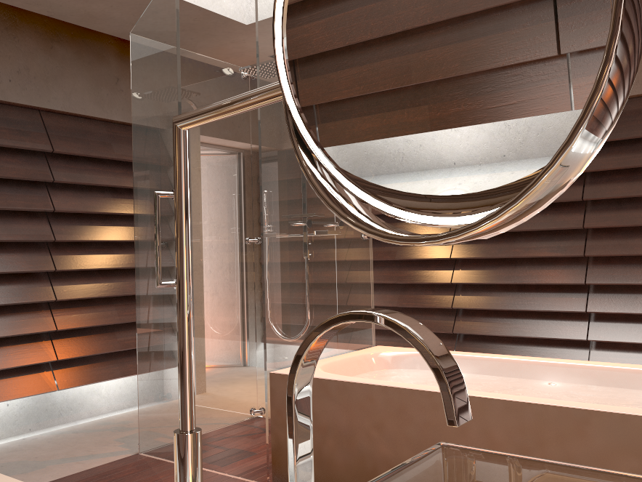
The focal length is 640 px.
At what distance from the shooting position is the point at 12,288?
12.8 feet

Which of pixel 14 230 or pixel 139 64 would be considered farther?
pixel 14 230

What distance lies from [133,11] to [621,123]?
3.19 meters

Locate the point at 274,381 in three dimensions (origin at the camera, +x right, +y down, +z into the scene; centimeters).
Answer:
(-20, 61, 281)

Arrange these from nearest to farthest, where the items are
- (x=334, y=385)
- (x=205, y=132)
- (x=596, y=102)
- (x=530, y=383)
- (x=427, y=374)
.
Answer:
1. (x=596, y=102)
2. (x=334, y=385)
3. (x=530, y=383)
4. (x=427, y=374)
5. (x=205, y=132)

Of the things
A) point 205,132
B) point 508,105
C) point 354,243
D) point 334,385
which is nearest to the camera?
point 508,105

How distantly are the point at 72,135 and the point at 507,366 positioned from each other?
123 inches

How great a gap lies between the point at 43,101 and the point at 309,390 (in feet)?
13.5

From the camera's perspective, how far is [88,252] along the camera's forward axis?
4.36 metres

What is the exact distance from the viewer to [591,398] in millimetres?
2530

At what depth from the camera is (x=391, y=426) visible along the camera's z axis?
8.06 ft

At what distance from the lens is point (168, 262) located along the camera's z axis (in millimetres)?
2784

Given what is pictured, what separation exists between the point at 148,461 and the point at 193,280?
100 centimetres

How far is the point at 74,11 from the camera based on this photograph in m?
3.87

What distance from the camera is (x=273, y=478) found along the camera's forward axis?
2812 mm

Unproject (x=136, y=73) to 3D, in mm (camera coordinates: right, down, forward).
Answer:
(-937, -847, 3275)

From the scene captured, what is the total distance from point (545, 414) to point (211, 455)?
5.99 ft

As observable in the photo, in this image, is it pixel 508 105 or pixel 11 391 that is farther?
pixel 11 391

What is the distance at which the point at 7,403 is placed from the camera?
3995mm

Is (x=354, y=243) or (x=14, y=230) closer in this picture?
(x=354, y=243)

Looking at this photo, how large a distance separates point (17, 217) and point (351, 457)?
2.65 meters

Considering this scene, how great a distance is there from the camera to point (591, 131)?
235mm

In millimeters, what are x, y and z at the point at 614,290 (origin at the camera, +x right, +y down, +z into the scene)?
(1958, 330, 4293)
